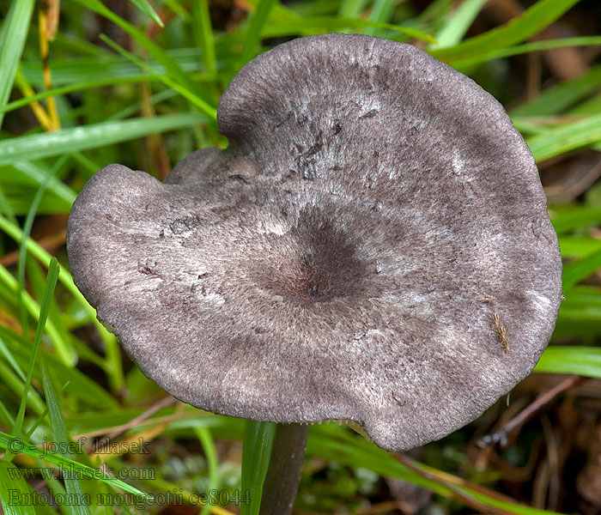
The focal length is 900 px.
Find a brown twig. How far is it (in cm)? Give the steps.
Location: (530, 411)
Endpoints: (480, 446), (578, 375)
Size in the image = √((578 − 480)² + (446 − 375)²) = 121 px
Actual size ≈ 1.4 cm
Depth = focal length × actual size / size in the image = 900 × 1.4 / 121 = 10.4 cm
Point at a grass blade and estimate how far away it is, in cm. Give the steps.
Location: (37, 342)
Endpoints: (9, 458), (56, 261)
Size in the image = √((56 − 9)² + (458 − 261)²) = 203 px
Actual size ≈ 1.8 cm
Depth = focal length × actual size / size in the image = 900 × 1.8 / 203 = 8.0 cm
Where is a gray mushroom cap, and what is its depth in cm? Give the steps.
Location: (331, 247)
Endpoints: (70, 264), (555, 233)
Size in the image = √((555 − 70)² + (264 − 233)²) = 486 px
Actual size ≈ 4.2 cm
Depth = focal length × actual size / size in the image = 900 × 4.2 / 486 = 7.8 cm
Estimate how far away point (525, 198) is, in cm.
7.8
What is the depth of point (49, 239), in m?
0.128
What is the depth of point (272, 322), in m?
0.074
